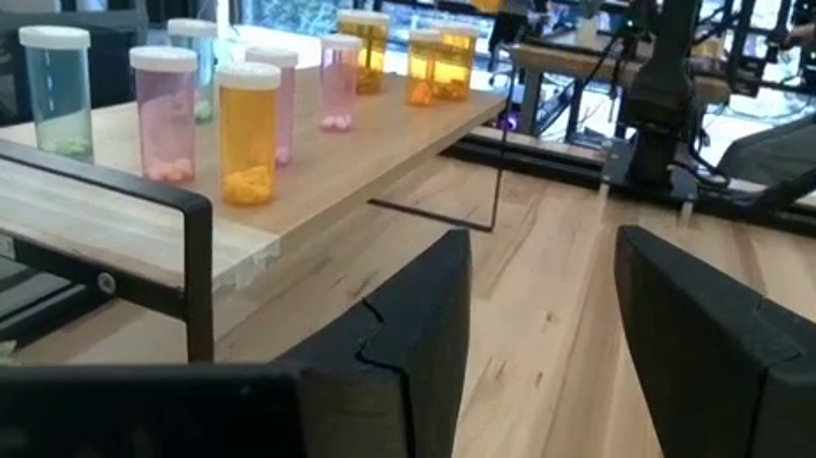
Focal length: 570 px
**would moving the gripper left put more distance between it and the white cap at (53, 37)? Reply YES or NO.**
NO.

**Is your hand currently to the left of the pink bottle at (162, 64)? Reply YES or NO.**
NO.

**Up or down: which image direction moves the gripper toward the white cap at (53, 37)?**
Up.

**gripper goes 7.5cm forward, fingertips past the pink bottle at (162, 64)? Reply YES or NO.**
NO.

